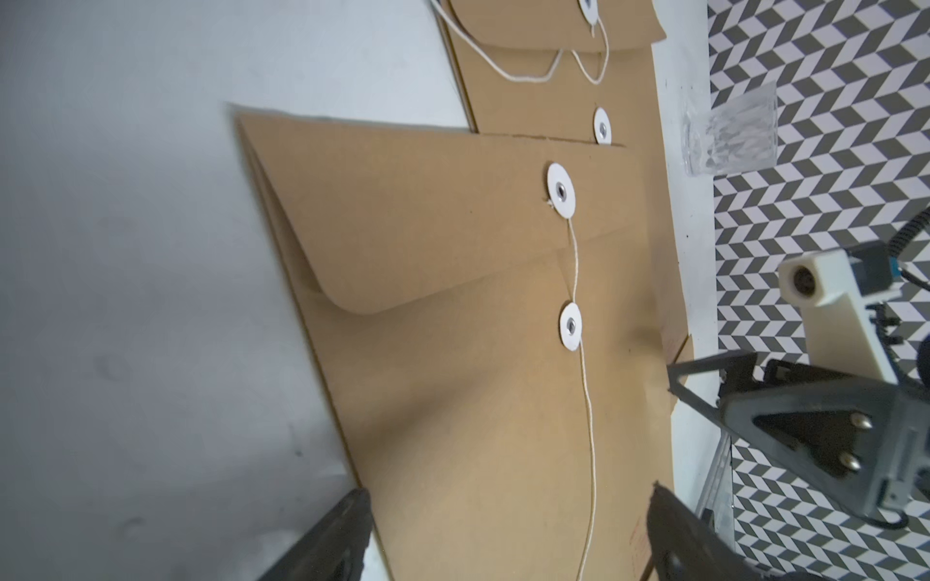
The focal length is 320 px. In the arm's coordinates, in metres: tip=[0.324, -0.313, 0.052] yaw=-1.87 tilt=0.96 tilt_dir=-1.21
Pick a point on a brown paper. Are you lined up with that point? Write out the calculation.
Brown paper: at (453, 376)
Where the gripper would land if lowered straight down: (432, 468)
Error right in the image ~ 0.009 m
Error up in the image ~ 0.030 m
Image right, in the arm's axes = (cos(yaw), sin(yaw)) = (cos(-1.87), sin(-1.87)) = (-0.295, -0.956)
Image up, in the arm's axes = (-sin(yaw), cos(yaw)) = (0.956, -0.295)
Move = error right * image right + error up * image up = 0.009 * (-0.295, -0.956) + 0.030 * (0.956, -0.295) = (0.026, -0.017) m
Goal = tip + move = (0.324, -0.313) + (0.026, -0.017) = (0.350, -0.330) m
Length of the move = sqrt(0.026**2 + (-0.017)**2) = 0.031 m
Lined up (within 0.02 m)? 0.031 >= 0.02, so no
